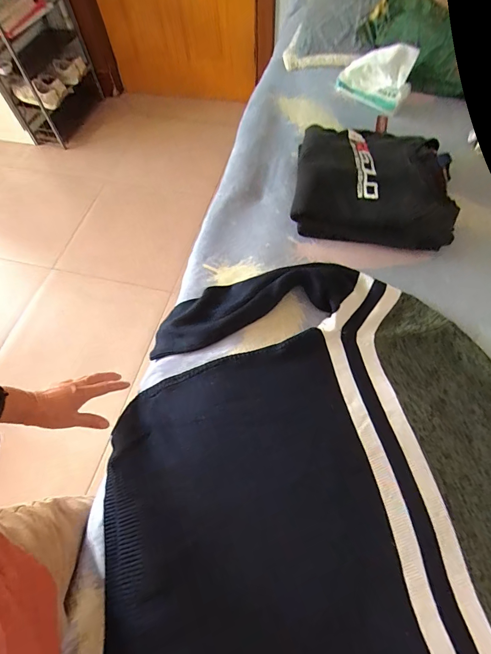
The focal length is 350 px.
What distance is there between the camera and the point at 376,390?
1.893 ft

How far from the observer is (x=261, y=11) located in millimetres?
1782

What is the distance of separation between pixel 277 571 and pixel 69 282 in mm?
1575

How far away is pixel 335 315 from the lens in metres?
0.624

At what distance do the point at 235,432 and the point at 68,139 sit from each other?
230.2 cm

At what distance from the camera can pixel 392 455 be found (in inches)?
20.30

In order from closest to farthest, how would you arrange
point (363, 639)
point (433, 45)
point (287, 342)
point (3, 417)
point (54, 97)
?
point (363, 639)
point (3, 417)
point (287, 342)
point (433, 45)
point (54, 97)

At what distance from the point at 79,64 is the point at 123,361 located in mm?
1961

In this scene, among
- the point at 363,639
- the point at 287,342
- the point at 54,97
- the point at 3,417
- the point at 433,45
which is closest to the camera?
the point at 363,639

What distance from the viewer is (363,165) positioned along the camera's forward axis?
73.7 centimetres

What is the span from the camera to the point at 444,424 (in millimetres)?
543

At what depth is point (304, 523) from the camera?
0.484 meters

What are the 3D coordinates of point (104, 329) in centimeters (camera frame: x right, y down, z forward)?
(-57.7, 1.2, 143.8)

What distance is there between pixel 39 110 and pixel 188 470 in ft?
7.441

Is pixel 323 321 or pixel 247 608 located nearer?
pixel 247 608

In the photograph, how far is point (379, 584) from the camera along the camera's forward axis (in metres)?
0.444

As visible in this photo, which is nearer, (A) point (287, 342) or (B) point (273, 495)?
(B) point (273, 495)

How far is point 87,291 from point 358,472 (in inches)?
58.11

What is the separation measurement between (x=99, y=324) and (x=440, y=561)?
1347mm

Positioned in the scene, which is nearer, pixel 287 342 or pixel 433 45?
pixel 287 342

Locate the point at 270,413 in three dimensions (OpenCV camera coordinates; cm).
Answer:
(3.9, 13.2, 53.4)

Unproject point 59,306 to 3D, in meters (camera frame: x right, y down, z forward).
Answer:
(-0.823, -0.090, 1.561)

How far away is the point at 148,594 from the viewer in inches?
17.61
